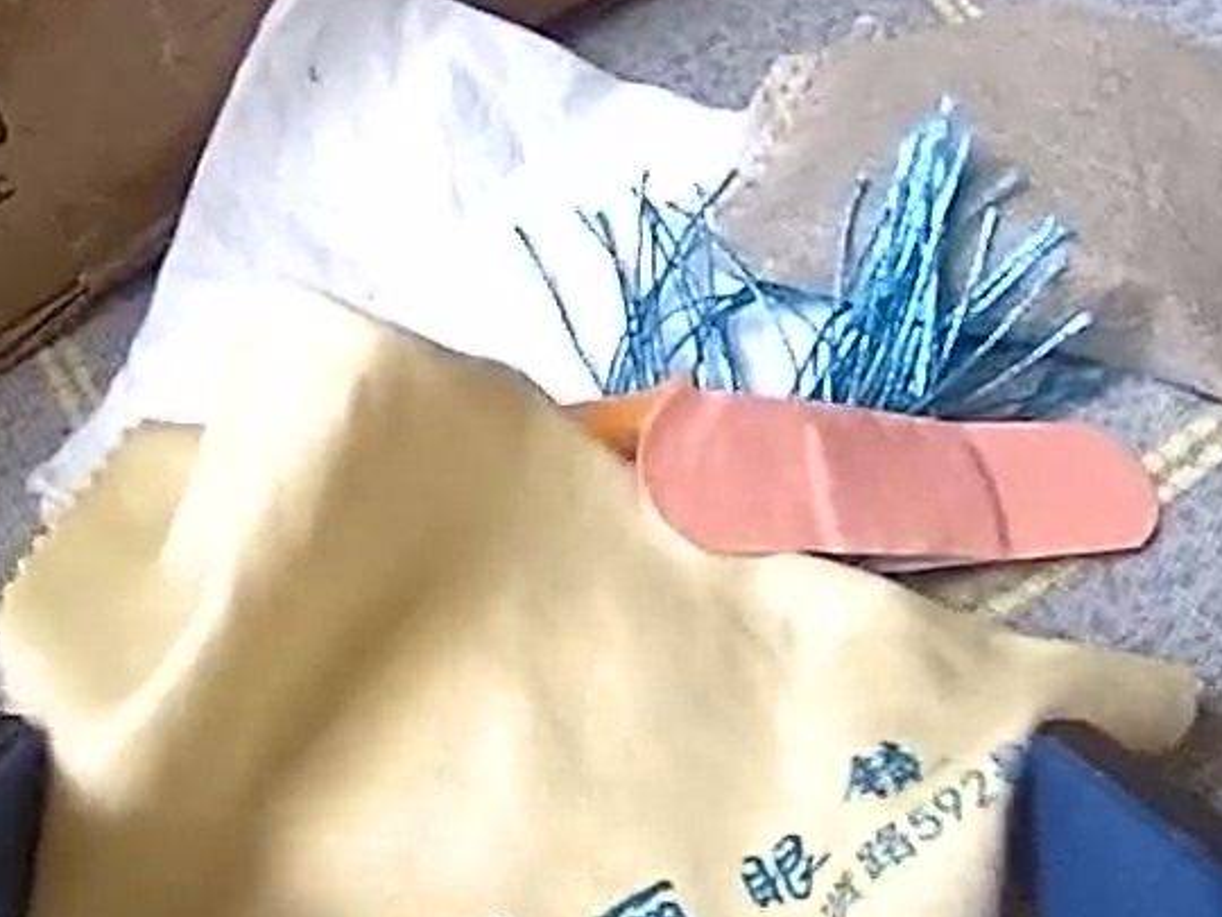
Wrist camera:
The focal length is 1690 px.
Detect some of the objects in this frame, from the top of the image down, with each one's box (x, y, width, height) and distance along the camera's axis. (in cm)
- blue tinsel: [575, 102, 527, 319], 20.6 cm
- pink adhesive bandage: [638, 389, 523, 179], 18.3 cm

